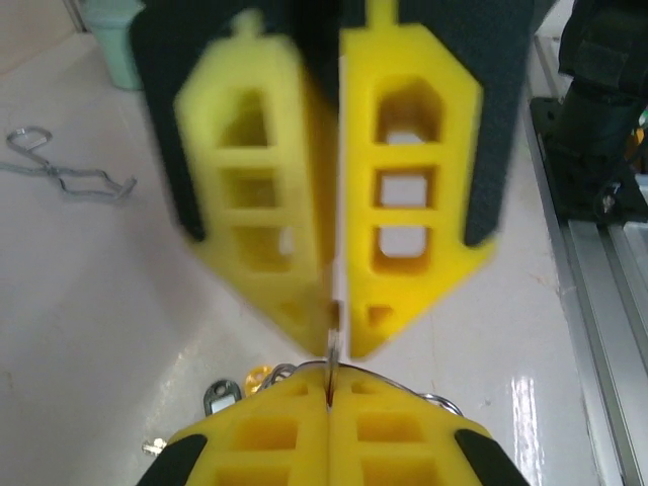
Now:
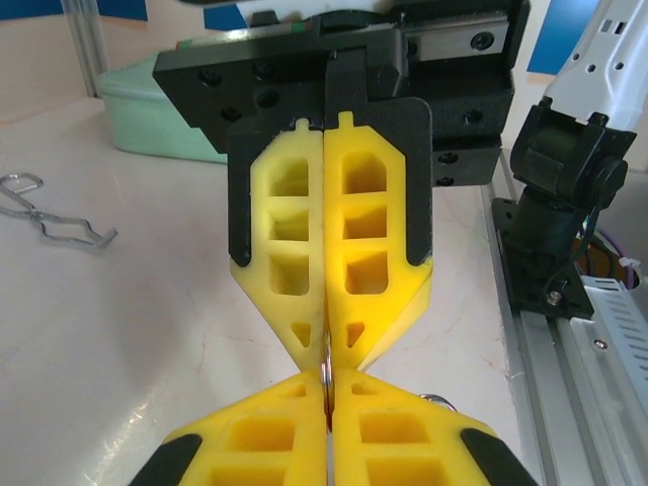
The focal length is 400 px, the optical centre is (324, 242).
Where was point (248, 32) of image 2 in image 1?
out of view
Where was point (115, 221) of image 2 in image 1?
[132, 168]
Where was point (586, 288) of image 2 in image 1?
[642, 188]
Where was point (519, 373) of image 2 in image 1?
[571, 287]
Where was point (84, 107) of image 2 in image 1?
[76, 45]
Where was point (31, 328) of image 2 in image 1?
[72, 286]
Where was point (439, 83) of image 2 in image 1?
moved
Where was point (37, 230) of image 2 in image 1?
[57, 186]
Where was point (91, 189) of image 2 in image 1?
[101, 136]
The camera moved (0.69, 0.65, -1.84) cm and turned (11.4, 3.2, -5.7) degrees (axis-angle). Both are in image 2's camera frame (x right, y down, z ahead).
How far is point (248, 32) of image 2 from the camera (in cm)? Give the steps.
Same point in image 1: out of view, so can't triangulate
Estimated depth: about 11.1 cm
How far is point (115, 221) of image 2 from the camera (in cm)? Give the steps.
Same point in image 1: (132, 168)
Lens distortion: small
Corrected for the turn = (132, 168) rotated by (-11.4, -3.2, 5.7) degrees = (113, 228)
Disparity in y = 228 - 221 = 7 px, too small to triangulate
Estimated depth: about 41.5 cm
